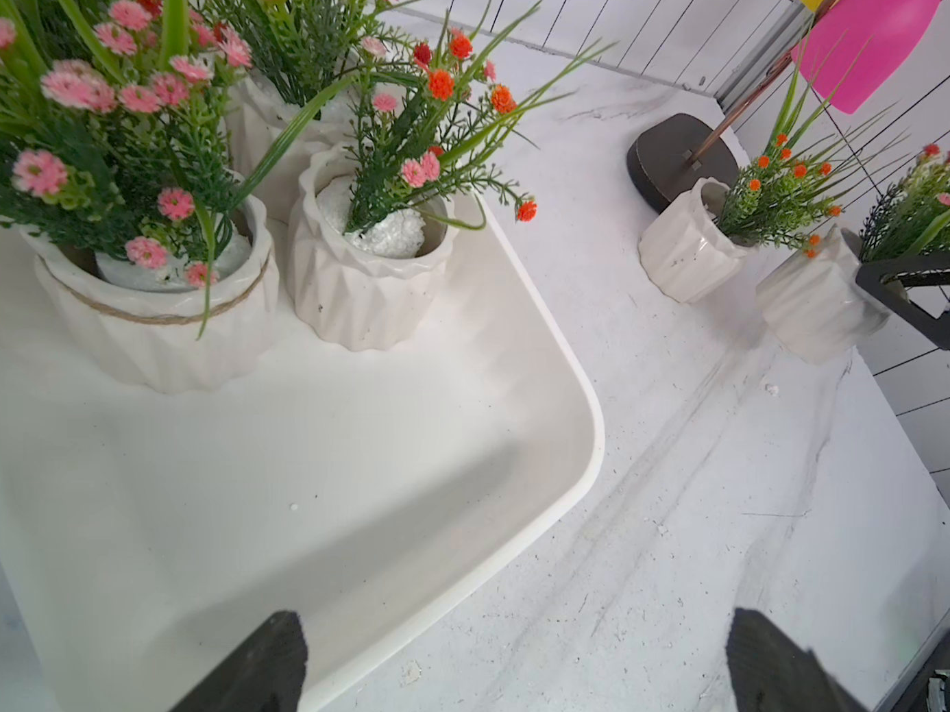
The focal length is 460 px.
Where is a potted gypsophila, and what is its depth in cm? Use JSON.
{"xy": [816, 305], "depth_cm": 38.6}
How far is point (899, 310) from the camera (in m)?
0.34
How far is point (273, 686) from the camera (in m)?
0.08
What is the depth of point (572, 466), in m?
0.27
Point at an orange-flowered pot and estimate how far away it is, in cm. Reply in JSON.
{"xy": [691, 251], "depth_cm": 42.9}
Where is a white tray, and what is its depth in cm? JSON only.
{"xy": [358, 469], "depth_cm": 26.8}
